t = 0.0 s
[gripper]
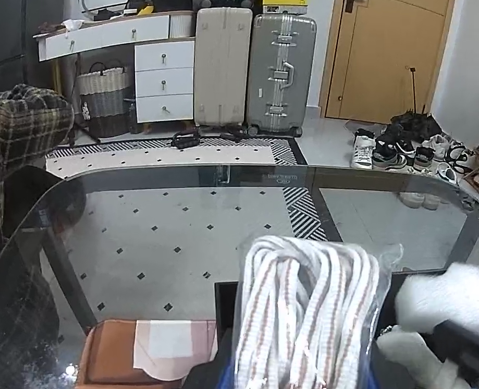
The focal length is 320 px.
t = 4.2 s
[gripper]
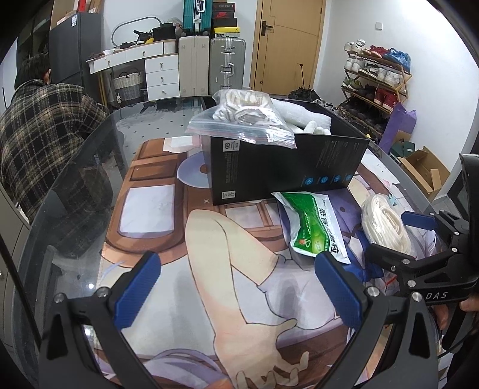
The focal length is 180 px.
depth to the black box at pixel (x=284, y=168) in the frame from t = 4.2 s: 16.4cm
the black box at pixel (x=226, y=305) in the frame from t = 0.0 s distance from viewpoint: 15.8cm
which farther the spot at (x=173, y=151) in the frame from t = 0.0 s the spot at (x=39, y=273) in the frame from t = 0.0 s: The spot at (x=173, y=151) in the frame from t = 0.0 s
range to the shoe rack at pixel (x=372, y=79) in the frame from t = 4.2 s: 98.3cm
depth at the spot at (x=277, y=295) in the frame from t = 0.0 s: 10.8cm
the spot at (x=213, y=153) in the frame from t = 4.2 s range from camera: 13.6cm
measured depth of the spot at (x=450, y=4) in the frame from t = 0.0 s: 177.9cm
